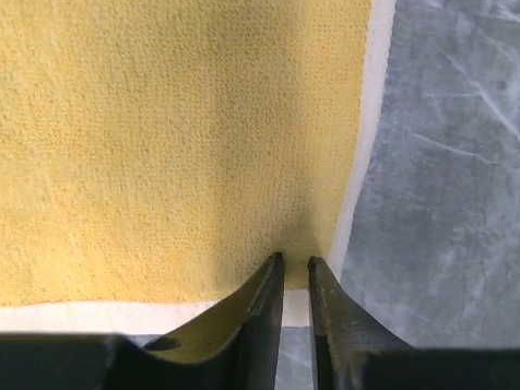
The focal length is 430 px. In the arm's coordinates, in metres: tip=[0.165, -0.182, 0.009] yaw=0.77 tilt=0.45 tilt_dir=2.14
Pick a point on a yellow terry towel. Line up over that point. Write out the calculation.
Yellow terry towel: at (172, 107)
Going straight down, the gripper lands at: (294, 262)
Gap right in the picture ≈ -0.035 m
Gap up in the picture ≈ 0.055 m
Picture right, in the arm's axes = (cos(yaw), sin(yaw)) = (cos(0.77), sin(0.77)) = (0.718, 0.696)
Picture up, in the arm's axes = (-sin(yaw), cos(yaw)) = (-0.696, 0.718)
Move = gap right × picture right + gap up × picture up = -0.035 × (0.718, 0.696) + 0.055 × (-0.696, 0.718) = (-0.063, 0.015) m
Target = tip + move = (0.165, -0.182) + (-0.063, 0.015) = (0.102, -0.167) m
Distance to move = √((-0.063)² + 0.015²) = 0.065 m
Lined up before the move (within 0.02 m)? 0.065 ≥ 0.02, so no
